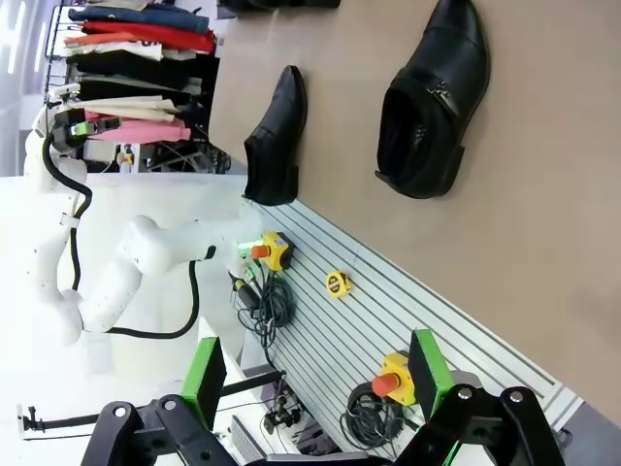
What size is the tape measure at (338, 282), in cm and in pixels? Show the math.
True span ~ 5.9 cm
Endpoints: (338, 271), (338, 297)
Span in pixels = 297 - 271 = 26 px
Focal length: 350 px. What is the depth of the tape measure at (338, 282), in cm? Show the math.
Distance = focal length * true span / span in pixels = 350 * 5.9 / 26 = 79.4 cm
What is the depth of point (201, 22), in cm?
152.4
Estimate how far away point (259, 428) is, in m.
0.97
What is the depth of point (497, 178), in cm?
36.4
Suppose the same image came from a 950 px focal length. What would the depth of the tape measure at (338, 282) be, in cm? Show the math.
Distance = focal length * true span / span in pixels = 950 * 5.9 / 26 = 215.6 cm
